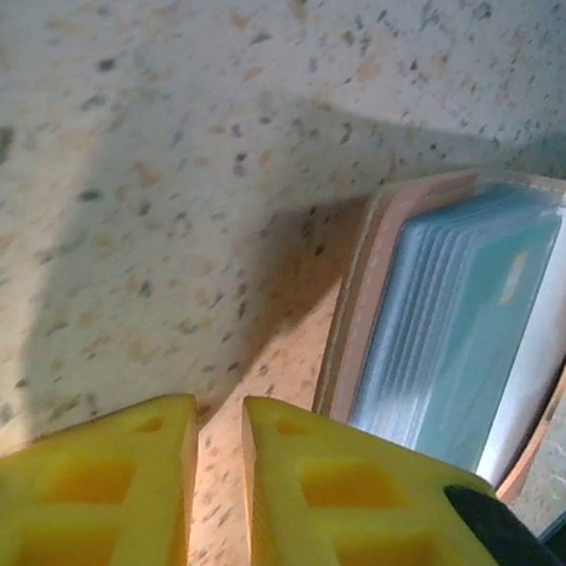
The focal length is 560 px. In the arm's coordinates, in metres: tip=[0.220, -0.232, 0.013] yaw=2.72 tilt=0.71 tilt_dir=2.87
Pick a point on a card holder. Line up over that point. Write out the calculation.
Card holder: at (427, 371)
Going straight down, the gripper lands at: (204, 414)
Offset right in the picture ≈ 0.042 m
Offset up in the picture ≈ -0.001 m
Picture right, in the arm's axes = (cos(yaw), sin(yaw)) = (cos(2.72), sin(2.72)) = (-0.912, 0.409)
Picture up, in the arm's axes = (-sin(yaw), cos(yaw)) = (-0.409, -0.912)
Move = offset right * picture right + offset up * picture up = 0.042 * (-0.912, 0.409) + (-0.001) * (-0.409, -0.912) = (-0.038, 0.018) m
New position = tip + move = (0.220, -0.232) + (-0.038, 0.018) = (0.182, -0.214) m
Distance to move = sqrt((-0.038)^2 + 0.018^2) = 0.042 m
Lined up to begin with (within 0.02 m)? 0.042 >= 0.02, so no
